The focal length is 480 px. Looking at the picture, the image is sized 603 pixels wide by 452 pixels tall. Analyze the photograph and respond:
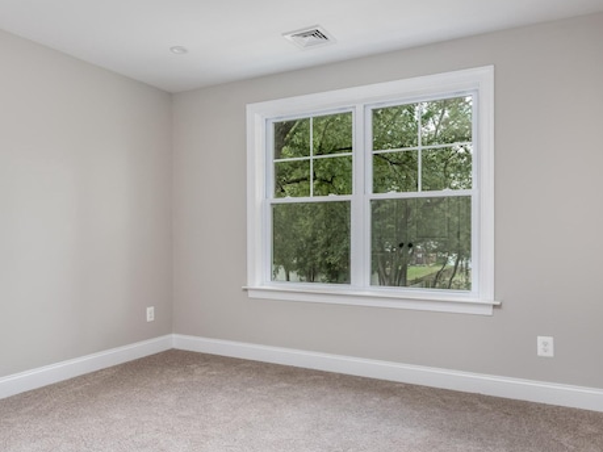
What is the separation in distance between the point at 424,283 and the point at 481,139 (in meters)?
1.09

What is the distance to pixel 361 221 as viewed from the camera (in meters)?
3.79

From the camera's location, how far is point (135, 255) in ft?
13.7

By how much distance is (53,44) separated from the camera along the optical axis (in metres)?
3.39

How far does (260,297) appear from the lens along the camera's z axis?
4107 millimetres

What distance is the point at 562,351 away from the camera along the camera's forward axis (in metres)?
3.06

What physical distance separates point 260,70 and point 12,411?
303cm

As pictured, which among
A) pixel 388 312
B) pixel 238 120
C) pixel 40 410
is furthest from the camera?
pixel 238 120

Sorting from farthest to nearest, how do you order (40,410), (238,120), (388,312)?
(238,120)
(388,312)
(40,410)

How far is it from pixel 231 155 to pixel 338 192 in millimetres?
1043

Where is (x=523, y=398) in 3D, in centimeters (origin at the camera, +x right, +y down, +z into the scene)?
(143, 111, 313)

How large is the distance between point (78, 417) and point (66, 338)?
3.08ft

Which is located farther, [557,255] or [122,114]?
[122,114]

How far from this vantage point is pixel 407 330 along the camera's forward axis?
3515 mm

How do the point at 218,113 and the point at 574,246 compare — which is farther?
the point at 218,113

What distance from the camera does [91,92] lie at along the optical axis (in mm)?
3771

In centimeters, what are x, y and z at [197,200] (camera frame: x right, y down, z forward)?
(-97, -24, 443)

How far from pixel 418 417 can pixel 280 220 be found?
6.58ft

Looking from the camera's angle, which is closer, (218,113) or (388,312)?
(388,312)

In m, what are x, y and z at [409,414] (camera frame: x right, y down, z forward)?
(0.64, 1.13, 2.87)

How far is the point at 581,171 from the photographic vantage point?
3026mm

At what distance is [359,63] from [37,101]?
2.37 m

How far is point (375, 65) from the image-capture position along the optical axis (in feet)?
12.0
